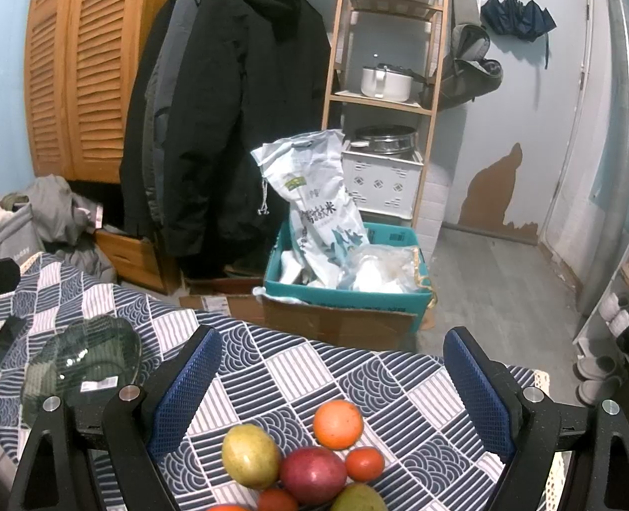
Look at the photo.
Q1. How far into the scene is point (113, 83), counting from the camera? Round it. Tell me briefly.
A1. I'd estimate 59 cm.

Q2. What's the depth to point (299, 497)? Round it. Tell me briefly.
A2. Estimated at 25 cm.

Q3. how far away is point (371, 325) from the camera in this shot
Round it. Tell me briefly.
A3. Around 62 cm.

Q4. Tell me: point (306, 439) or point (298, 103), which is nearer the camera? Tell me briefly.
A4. That's point (306, 439).

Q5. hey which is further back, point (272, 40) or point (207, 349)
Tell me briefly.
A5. That's point (272, 40).

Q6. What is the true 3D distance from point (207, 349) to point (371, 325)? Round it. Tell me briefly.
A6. About 56 cm, straight-line.

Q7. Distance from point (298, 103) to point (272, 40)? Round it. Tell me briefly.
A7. Around 18 cm, point to point.

